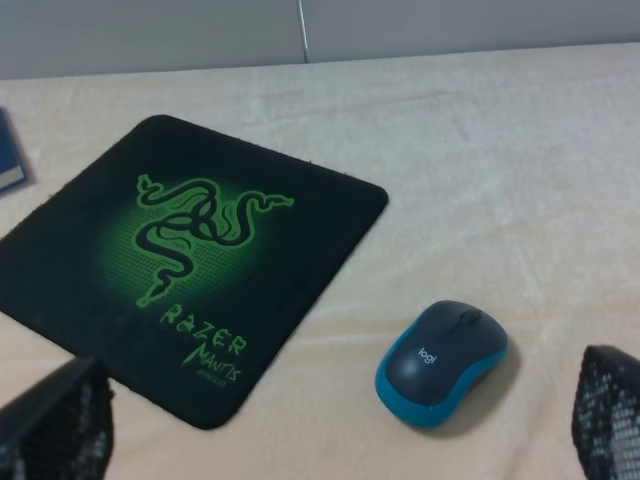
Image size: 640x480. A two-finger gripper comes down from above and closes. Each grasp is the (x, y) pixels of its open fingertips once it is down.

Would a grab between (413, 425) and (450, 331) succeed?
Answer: No

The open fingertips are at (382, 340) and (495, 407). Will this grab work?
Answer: Yes

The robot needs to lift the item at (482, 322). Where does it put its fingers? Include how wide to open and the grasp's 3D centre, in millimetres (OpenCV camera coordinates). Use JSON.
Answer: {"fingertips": [[393, 333], [493, 402]], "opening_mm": 79, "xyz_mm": [80, 81, 396]}

